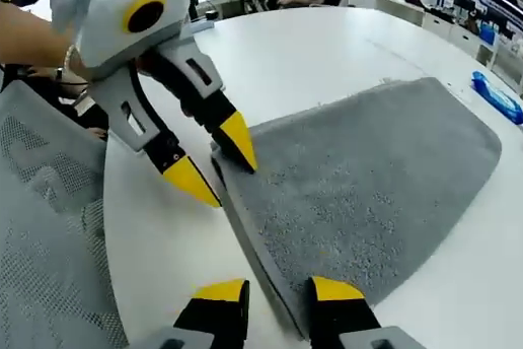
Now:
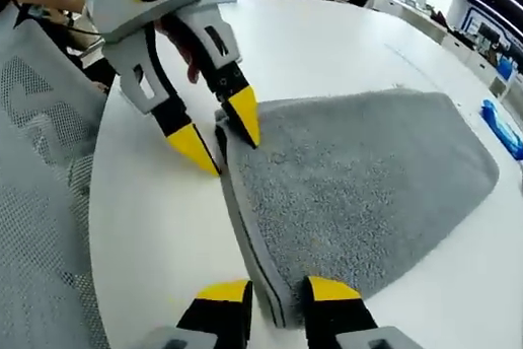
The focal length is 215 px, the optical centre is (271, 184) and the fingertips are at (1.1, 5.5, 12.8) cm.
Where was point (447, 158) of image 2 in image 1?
[445, 142]
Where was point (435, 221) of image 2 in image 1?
[443, 209]
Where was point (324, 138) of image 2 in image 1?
[320, 149]
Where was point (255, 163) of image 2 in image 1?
[255, 187]
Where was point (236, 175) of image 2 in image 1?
[238, 201]
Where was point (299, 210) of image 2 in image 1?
[304, 225]
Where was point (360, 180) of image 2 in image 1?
[360, 184]
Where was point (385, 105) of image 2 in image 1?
[376, 102]
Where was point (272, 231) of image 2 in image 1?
[280, 250]
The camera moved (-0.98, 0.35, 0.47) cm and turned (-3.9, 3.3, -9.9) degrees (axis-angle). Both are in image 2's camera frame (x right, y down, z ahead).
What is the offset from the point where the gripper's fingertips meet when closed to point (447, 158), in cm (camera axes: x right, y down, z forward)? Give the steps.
In image 1: (445, 142)
Lens distortion: too large to triangulate
Depth ≈ 18.4 cm
Right of the camera ≈ 20.1 cm
Down from the camera ≈ -2.9 cm
Offset = (right, down, depth) - fingertips = (20.1, -2.9, 18.4) - (1.1, 5.5, 12.8) = (19.0, -8.4, 5.6) cm
Between the fingers? no
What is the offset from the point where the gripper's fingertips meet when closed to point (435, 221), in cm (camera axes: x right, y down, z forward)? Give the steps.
In image 1: (443, 209)
Lens distortion: noticeable, but triangulation still works here
Corrected for the turn = (443, 209) rotated by (3.9, -3.3, 9.9) degrees = (417, 220)
Parallax in x = 417 - 435 = -18 px
Pixels from centre = 417 - 271 = 146 px
Depth = (focal length × move right - pixels from centre × move ahead) / parallax = (215 × (-0.98) - 146 × 0.47) / (-18) = (-210.7 - 68.62) / (-18) = -279.32 / (-18) = 15.5 cm
Right of the camera ≈ 15.2 cm
Down from the camera ≈ 3.5 cm
Offset = (right, down, depth) - fingertips = (15.2, 3.5, 15.5) - (1.1, 5.5, 12.8) = (14.1, -2.0, 2.7) cm
Between the fingers? no
